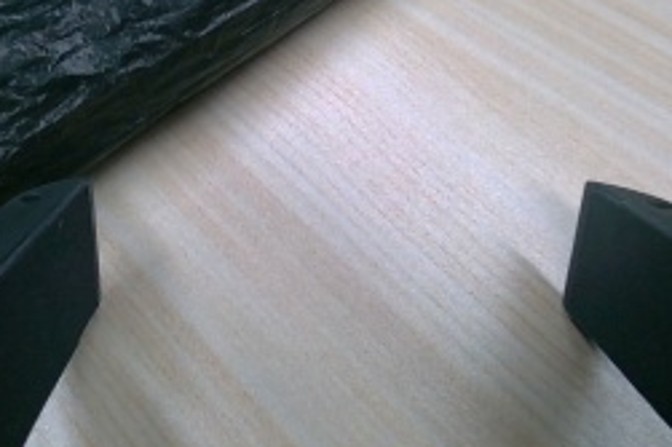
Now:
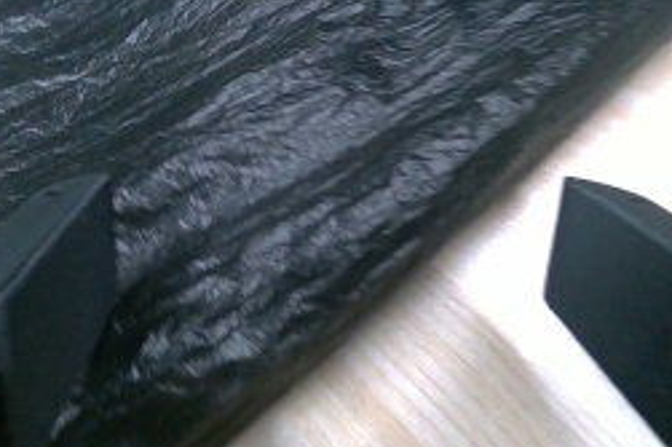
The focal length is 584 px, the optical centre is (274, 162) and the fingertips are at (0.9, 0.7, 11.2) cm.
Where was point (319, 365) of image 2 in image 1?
[173, 121]
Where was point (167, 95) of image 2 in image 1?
out of view
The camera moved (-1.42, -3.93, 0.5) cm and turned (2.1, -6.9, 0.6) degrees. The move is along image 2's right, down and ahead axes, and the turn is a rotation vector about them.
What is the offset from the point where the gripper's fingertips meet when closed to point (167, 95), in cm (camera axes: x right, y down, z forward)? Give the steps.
Same point in image 1: out of view, so can't triangulate
Depth ≈ 13.9 cm
Right of the camera = (x - centre x) × depth / focal length = (167 - 274) × 13.9 / 584 = -2.5 cm
Down from the camera = (y - centre y) × depth / focal length = (95 - 162) × 13.9 / 584 = -1.6 cm
From the fingertips = (right, down, depth) - fingertips = (-2.5, -1.6, 13.9) - (0.9, 0.7, 11.2) = (-3.4, -2.3, 2.7) cm
Is that point where the fingertips would close? no
